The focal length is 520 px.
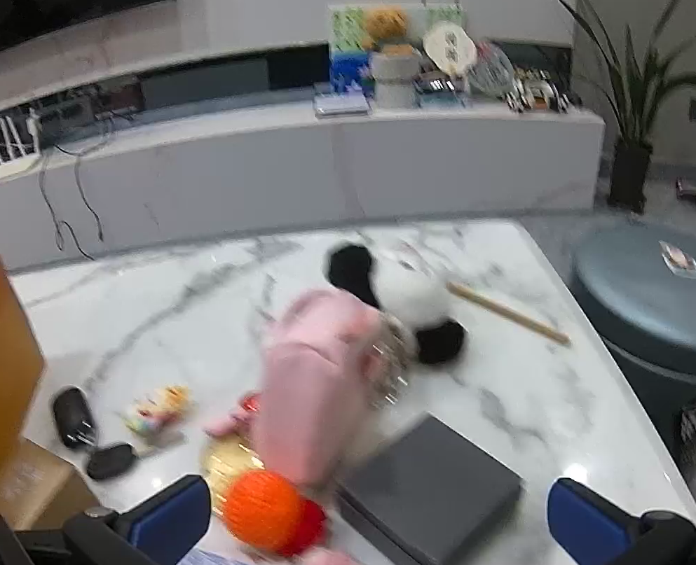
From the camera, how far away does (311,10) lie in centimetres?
139.7

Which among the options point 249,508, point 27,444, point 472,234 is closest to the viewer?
point 249,508

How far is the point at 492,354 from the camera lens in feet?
1.256

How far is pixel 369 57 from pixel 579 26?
698mm

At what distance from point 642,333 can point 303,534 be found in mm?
356

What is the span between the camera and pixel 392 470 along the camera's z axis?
0.860ft

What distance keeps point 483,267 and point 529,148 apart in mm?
1055

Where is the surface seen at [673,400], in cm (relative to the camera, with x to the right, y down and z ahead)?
(31.3, 10.5, 42.6)

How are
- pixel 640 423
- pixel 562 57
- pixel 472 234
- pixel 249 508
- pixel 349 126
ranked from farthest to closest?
pixel 562 57 → pixel 349 126 → pixel 472 234 → pixel 640 423 → pixel 249 508

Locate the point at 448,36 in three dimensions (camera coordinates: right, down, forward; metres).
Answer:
(0.277, -0.727, 1.400)

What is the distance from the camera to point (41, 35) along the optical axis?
4.061 ft

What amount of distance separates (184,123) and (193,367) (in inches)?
49.59

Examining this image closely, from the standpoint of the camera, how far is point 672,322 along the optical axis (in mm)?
416

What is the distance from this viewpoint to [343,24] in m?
1.410

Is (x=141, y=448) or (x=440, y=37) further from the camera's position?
(x=440, y=37)

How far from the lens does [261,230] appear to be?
1479 mm

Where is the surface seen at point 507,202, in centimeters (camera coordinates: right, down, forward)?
(46.3, -24.3, 148.6)

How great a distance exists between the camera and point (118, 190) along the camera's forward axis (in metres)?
1.373

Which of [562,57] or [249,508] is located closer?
[249,508]

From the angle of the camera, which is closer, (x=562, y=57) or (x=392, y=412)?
(x=392, y=412)

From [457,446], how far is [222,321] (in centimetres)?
24.4

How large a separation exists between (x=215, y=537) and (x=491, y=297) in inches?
11.82

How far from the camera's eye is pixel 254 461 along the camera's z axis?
0.994 ft
